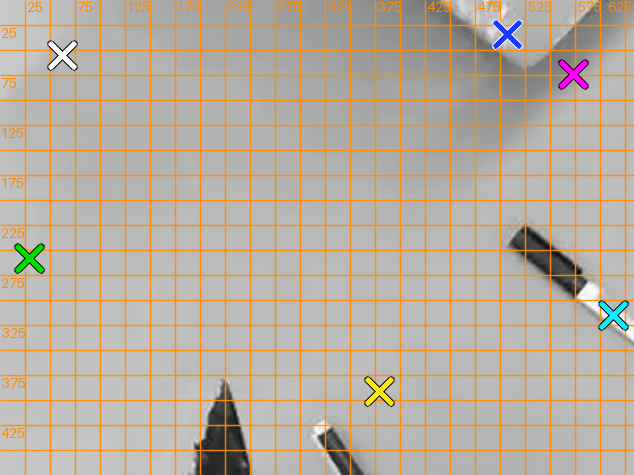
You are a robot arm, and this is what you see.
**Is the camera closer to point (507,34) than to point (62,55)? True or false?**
True

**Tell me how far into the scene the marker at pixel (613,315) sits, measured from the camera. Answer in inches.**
It's 18.5 inches away.

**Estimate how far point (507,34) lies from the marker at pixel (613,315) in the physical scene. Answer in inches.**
Best guess: 6.8 inches.

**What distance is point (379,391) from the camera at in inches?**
Point (379,391) sits about 19.3 inches away.

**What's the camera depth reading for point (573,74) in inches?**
I'd say 19.9 inches.

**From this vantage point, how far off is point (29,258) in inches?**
It's about 21.1 inches away.

